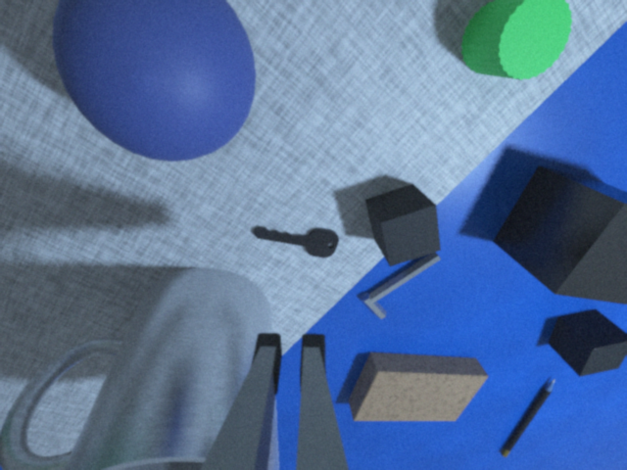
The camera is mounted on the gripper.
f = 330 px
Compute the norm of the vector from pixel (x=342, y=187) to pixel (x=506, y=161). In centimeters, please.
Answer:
It's about 10.3 centimetres.
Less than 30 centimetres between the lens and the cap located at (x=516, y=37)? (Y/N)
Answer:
Y.
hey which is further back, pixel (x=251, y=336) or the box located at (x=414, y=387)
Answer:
The box located at (x=414, y=387) is more distant.
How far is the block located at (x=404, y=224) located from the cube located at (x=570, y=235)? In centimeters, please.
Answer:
I get 9.2 centimetres.
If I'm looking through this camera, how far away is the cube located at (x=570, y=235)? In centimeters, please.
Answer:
Maybe 17.9 centimetres.
